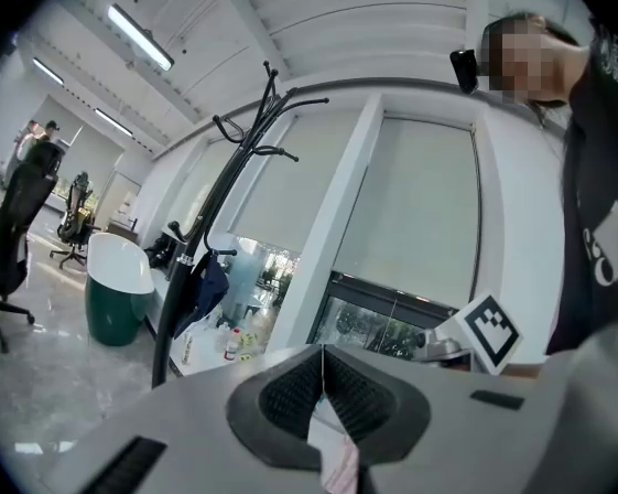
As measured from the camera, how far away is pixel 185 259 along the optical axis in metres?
0.41

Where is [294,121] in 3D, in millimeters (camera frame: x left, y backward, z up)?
(165, -1546, 1317)

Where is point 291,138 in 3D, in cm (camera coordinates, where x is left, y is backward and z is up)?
(17.4, -143.1, 102.1)

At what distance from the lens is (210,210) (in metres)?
0.44

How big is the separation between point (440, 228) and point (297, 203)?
876mm

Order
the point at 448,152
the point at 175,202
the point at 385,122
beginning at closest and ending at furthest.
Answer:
1. the point at 448,152
2. the point at 385,122
3. the point at 175,202

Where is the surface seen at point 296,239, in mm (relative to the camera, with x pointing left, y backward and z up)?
(73, -1002, 44)

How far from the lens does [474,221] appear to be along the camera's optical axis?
0.69 m

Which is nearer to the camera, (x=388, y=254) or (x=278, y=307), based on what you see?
(x=388, y=254)

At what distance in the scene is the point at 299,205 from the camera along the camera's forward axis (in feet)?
3.57

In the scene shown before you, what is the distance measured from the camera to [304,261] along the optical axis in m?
0.76

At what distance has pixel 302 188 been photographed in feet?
3.71

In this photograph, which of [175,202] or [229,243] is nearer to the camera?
[229,243]

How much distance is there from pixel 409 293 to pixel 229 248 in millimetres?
1332

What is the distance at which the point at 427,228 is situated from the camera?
2.582 feet

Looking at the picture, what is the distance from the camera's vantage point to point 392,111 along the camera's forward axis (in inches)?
44.91

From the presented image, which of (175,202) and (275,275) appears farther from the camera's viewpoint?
(175,202)

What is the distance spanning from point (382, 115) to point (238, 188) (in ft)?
4.48

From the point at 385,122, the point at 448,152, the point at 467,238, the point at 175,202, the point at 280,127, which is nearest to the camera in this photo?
the point at 467,238

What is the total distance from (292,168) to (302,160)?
3.90 inches

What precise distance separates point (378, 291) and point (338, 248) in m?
0.33

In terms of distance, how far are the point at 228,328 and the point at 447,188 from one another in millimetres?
1629

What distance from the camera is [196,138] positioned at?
245.9 cm
